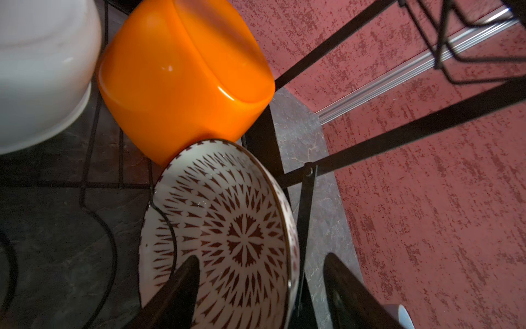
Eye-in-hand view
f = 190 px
Which direction, left or right, aligns the end effector with the red-patterned bowl at (227, 236)?
left
What is the depth gap between the gripper fingertips and the red-patterned bowl at (227, 236), along the approach direction only, in cm? Leave out the unit.
4.1
Lateral offset, tool tip to the orange bowl at (182, 79), in cm?
left 4.0
Give the along-axis distance from the fingertip plane to the orange bowl at (182, 79). I need it in cm. Leave out the unit.
4.6
